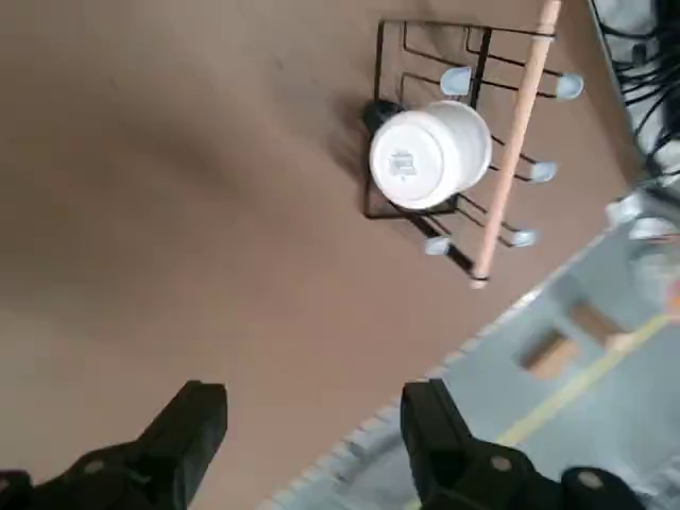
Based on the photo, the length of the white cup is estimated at thirteen centimetres.
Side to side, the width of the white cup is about eight centimetres.
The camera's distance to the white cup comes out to thirty-six centimetres.
